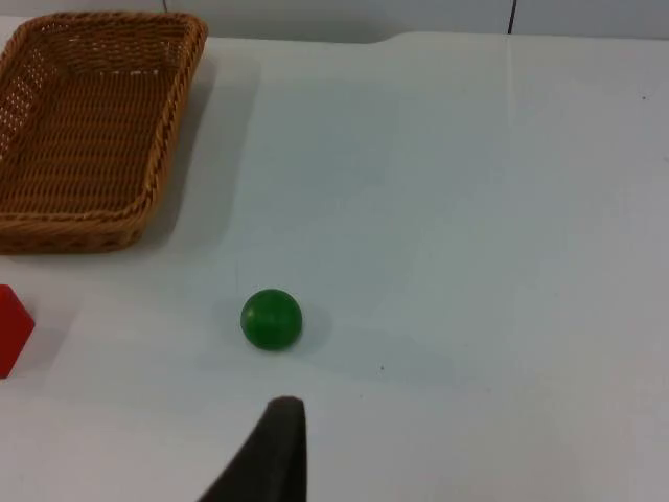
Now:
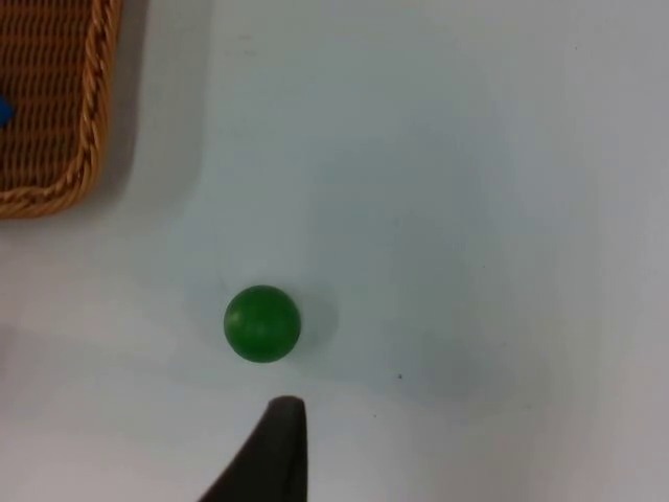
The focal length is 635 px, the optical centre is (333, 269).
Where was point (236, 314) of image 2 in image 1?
[251, 310]
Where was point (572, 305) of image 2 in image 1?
[521, 318]
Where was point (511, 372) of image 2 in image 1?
[474, 365]
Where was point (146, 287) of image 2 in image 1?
[179, 303]
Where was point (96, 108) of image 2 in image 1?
[159, 167]
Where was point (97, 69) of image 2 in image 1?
[162, 145]
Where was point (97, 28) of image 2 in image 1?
[165, 122]
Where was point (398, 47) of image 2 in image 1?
[383, 154]
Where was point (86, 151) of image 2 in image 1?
[149, 192]
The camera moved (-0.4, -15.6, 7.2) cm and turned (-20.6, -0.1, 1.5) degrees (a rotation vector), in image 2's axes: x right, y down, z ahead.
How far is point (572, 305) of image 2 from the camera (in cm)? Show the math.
Match in image 1: (521, 318)
Lens distortion: small
Without the rotation = (521, 318) rotated by (20.6, 0.1, -1.5) degrees = (528, 79)
Shift in y = 79 - 305 = -226 px
Pixels from centre = 79 - 269 = -190 px
Depth = (focal length · move down - pixels from centre · move ahead) / shift = (635 · (-15.6) - (-190) · 7.2) / (-226) = (-9906 - (-1368)) / (-226) = -8538 / (-226) = 37.8 cm
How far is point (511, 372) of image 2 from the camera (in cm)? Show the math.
Match in image 1: (474, 365)
Lens distortion: small
Without the rotation = (474, 365) rotated by (20.6, 0.1, -1.5) degrees = (476, 130)
Shift in y = 130 - 372 = -242 px
Pixels from centre = 130 - 269 = -139 px
Depth = (focal length · move down - pixels from centre · move ahead) / shift = (635 · (-15.6) - (-139) · 7.2) / (-242) = (-9906 - (-1000.8)) / (-242) = -8905.2 / (-242) = 36.8 cm
